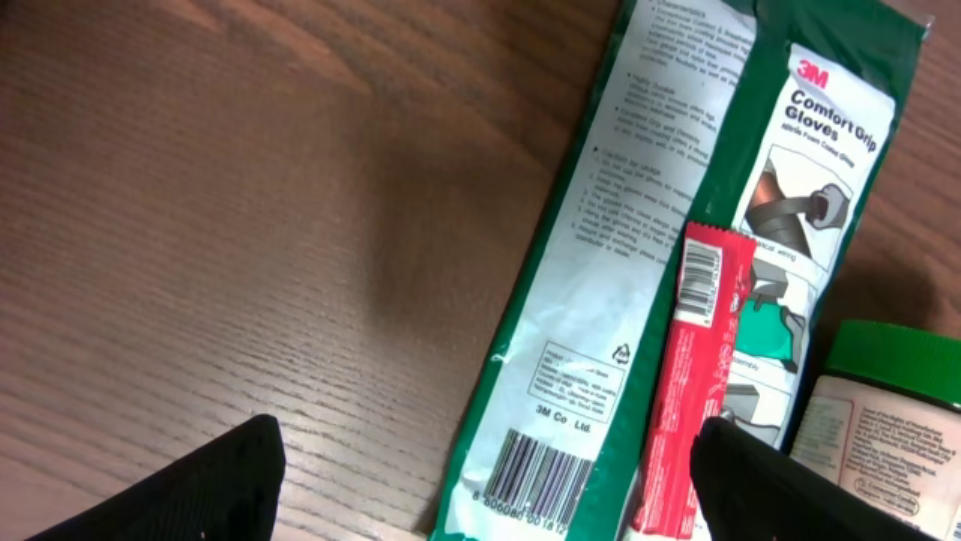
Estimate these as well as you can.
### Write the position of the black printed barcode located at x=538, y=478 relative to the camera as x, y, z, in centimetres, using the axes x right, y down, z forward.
(2.1, 8.2, 19.2)

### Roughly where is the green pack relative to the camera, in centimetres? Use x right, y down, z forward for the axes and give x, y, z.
(10.8, -6.8, 20.0)

